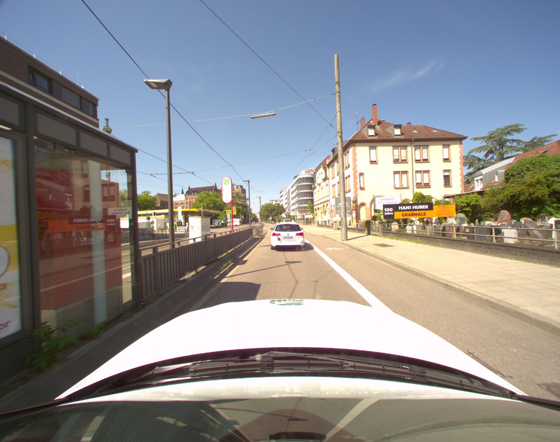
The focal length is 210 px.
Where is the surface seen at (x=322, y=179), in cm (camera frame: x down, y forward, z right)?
(-855, 4508, 825)

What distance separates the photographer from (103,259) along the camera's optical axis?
9.30 feet

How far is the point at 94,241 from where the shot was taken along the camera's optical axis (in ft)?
8.80

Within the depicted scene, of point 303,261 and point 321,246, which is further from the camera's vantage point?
point 321,246

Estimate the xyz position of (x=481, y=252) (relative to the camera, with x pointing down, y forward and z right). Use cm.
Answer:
(107, 700, 661)

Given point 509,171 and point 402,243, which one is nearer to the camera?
point 402,243

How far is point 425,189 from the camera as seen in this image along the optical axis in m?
28.2

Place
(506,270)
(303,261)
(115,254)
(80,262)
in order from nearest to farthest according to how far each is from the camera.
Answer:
1. (80,262)
2. (115,254)
3. (506,270)
4. (303,261)

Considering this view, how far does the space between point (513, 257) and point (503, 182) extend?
44.0ft

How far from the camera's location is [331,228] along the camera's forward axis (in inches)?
1085

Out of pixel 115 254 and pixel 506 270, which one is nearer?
pixel 115 254

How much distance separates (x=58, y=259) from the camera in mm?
2309

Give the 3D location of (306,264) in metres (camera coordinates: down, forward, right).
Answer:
(1.47, 7.05, 0.77)

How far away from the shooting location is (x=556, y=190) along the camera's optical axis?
1310cm

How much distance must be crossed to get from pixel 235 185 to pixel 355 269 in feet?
26.9

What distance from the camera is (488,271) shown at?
508 centimetres

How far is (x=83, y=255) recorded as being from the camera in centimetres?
259

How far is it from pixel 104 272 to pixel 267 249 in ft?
27.1

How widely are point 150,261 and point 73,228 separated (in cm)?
150

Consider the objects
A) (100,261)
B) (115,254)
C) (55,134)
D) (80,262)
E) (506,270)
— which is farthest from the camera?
(506,270)

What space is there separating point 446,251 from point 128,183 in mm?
9795

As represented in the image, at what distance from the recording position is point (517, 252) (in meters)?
5.95

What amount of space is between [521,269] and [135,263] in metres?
8.29
